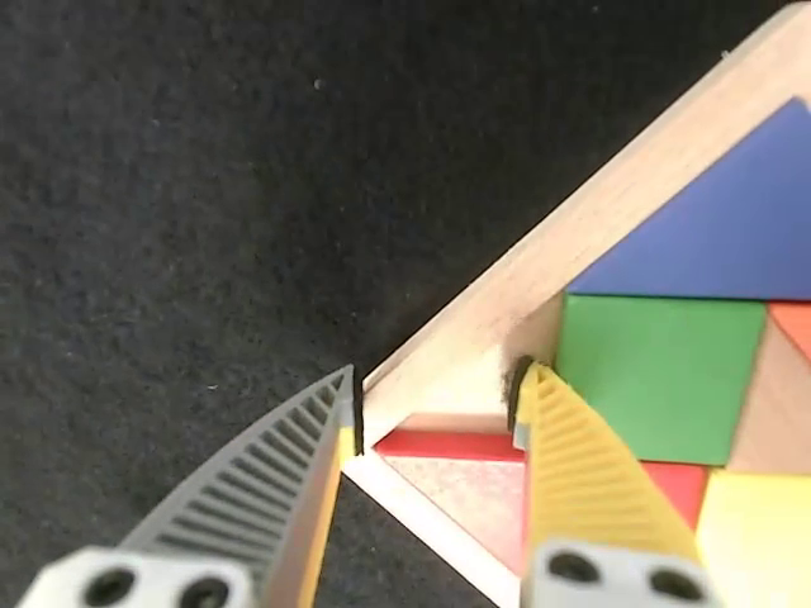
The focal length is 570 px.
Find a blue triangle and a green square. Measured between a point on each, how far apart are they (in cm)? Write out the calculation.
Blue triangle: pixel (730, 237), depth ≈ 10.5 cm
Green square: pixel (660, 364), depth ≈ 11.5 cm
Offset in the image plane ≈ 2.5 cm
Depth offset = 11.5 − 10.5 = 1.0 cm
Straight-line distance = √(offset in the image plane² + depth offset²) = √(2.5² + 1.0²) = 2.7 cm
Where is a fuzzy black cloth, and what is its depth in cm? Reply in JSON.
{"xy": [251, 189], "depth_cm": 10.9}
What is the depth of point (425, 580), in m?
0.14
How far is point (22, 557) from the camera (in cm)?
14.6
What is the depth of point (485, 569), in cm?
13.8
